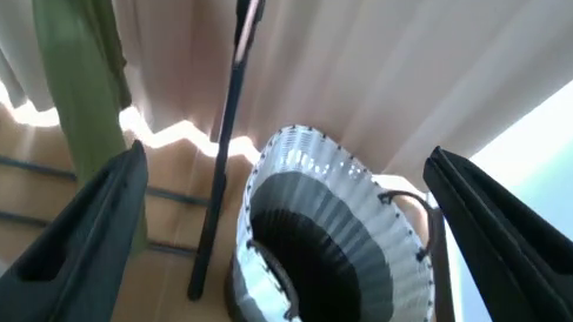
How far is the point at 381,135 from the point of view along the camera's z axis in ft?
3.86

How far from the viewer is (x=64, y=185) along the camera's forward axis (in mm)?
1016

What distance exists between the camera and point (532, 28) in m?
0.83

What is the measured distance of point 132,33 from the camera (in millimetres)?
867

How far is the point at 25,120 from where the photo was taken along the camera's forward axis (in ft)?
3.50

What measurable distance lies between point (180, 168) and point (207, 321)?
1.457 feet

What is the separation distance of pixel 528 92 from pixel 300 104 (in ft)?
1.82

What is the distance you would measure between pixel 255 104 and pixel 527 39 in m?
0.66

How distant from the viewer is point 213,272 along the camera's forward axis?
98.8 centimetres

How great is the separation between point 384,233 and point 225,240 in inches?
17.53

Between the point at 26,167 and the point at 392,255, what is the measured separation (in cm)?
98.9

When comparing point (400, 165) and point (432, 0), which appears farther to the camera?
point (400, 165)

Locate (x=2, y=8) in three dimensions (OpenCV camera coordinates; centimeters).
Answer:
(-64.6, -34.8, 82.9)

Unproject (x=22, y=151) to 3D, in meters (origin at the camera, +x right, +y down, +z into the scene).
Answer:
(-0.751, -0.029, 1.030)

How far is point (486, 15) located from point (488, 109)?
0.29 m

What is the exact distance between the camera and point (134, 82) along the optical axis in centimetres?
101.2

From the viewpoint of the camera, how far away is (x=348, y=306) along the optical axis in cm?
94.7

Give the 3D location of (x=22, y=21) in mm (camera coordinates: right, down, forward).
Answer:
(-625, -332, 867)

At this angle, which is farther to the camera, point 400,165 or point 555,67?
point 400,165

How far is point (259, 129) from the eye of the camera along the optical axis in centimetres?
120.6
